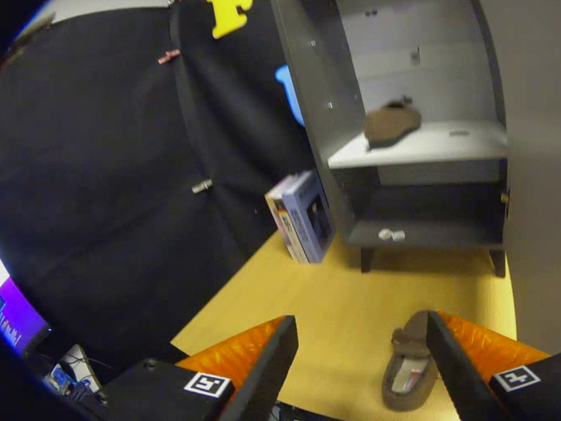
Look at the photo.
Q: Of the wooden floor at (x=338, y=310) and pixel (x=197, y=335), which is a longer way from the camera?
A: pixel (x=197, y=335)
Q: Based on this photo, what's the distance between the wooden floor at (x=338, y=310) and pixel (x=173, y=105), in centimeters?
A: 105.8
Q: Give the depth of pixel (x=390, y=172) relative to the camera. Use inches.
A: 30.0
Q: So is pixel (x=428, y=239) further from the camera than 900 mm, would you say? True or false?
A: false
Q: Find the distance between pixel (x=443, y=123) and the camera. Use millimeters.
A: 535
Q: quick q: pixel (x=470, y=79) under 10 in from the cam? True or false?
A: false
